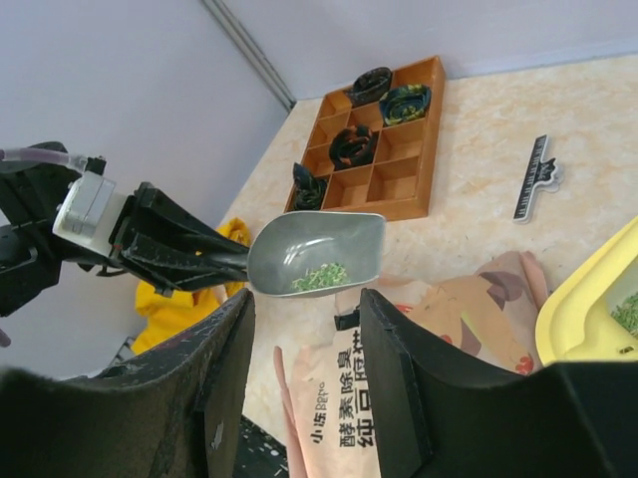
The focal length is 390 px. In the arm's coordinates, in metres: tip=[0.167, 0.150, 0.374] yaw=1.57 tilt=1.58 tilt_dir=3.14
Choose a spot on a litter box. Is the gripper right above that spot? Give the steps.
Litter box: at (576, 328)
Spot straight below the gripper: (502, 464)
Offset right in the image ≈ 0.103 m
Offset up in the image ≈ 0.074 m
Image right, in the arm's axes = (cos(yaw), sin(yaw)) = (cos(1.57), sin(1.57)) = (0.001, 1.000)
Image up, in the arm's axes = (-sin(yaw), cos(yaw)) = (-1.000, 0.001)
Move = offset right * image right + offset up * image up = 0.103 * (0.001, 1.000) + 0.074 * (-1.000, 0.001) = (-0.074, 0.103) m
New position = tip + move = (0.167, 0.150) + (-0.074, 0.103) = (0.093, 0.253) m
Length of the move = sqrt((-0.074)^2 + 0.103^2) = 0.127 m
Lined up (within 0.02 m)? 0.127 >= 0.02, so no
